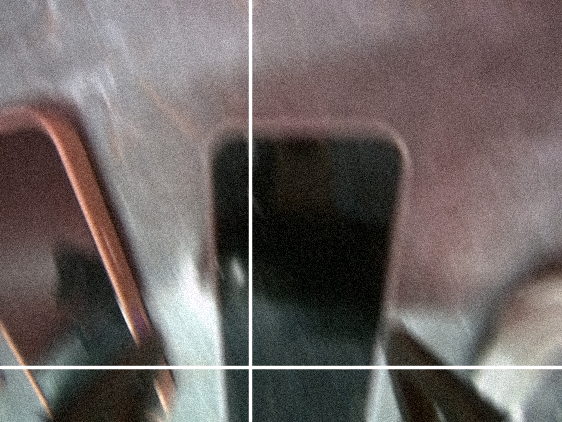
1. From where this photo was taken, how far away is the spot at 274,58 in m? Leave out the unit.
0.088
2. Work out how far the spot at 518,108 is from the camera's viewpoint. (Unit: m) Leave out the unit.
0.090
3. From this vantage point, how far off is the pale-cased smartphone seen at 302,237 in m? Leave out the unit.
0.098
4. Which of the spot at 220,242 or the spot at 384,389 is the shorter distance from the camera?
spot at 220,242
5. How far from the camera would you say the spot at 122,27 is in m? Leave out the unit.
0.088
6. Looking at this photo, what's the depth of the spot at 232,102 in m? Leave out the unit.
0.093
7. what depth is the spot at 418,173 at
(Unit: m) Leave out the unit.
0.097
